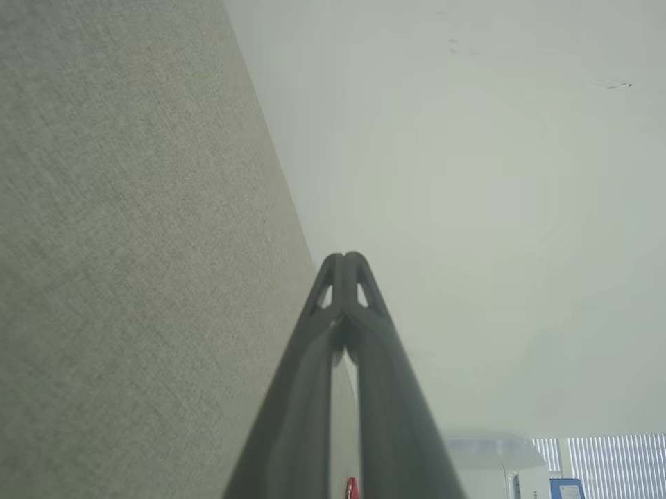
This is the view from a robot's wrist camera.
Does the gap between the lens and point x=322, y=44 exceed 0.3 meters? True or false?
true
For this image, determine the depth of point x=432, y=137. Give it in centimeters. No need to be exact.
approx. 56 centimeters
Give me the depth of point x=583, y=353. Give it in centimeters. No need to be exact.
approx. 83 centimeters
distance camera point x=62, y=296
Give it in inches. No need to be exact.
approx. 6 inches
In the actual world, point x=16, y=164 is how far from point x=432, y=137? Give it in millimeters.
approx. 543 millimeters
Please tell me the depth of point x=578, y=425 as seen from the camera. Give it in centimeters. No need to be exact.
approx. 95 centimeters
